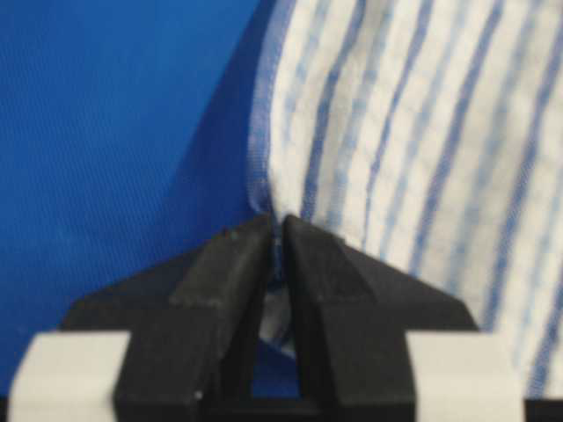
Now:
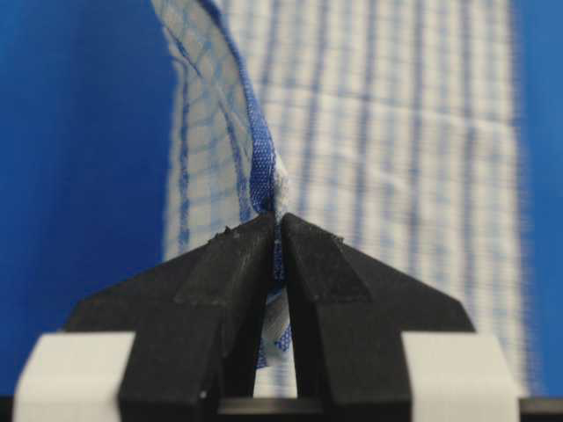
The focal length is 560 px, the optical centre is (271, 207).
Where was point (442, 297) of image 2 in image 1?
on the gripper
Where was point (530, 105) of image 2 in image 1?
out of view
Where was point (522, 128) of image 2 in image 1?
out of view
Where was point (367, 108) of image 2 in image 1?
out of view
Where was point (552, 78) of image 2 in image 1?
out of view
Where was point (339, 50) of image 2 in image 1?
out of view
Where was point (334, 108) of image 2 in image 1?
out of view
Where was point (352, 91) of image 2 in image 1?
out of view
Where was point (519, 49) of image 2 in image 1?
out of view
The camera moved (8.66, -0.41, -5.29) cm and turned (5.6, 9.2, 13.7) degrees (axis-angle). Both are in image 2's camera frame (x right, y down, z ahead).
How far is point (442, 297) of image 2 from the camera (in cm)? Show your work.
Match in image 1: it moves with the camera, so can't triangulate
Depth by eye ≈ 8.5 cm
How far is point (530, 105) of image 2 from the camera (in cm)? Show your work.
Match in image 1: out of view, so can't triangulate
Depth by eye ≈ 29.8 cm
